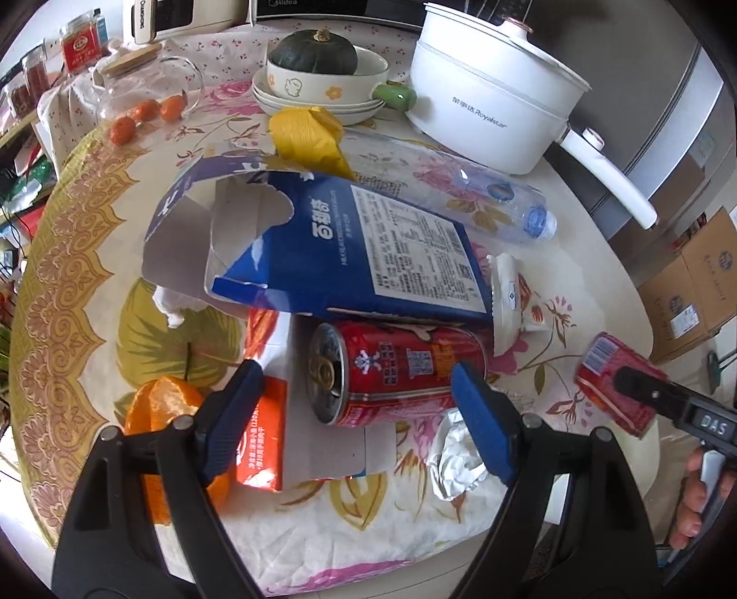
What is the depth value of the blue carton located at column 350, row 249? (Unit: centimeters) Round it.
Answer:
13 cm
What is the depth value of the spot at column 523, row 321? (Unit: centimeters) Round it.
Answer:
19 cm
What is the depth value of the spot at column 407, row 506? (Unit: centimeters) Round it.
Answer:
13 cm
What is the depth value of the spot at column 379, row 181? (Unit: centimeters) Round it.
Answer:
20 cm
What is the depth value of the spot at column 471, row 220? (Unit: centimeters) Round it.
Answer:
25 cm
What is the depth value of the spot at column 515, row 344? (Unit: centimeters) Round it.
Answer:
20 cm
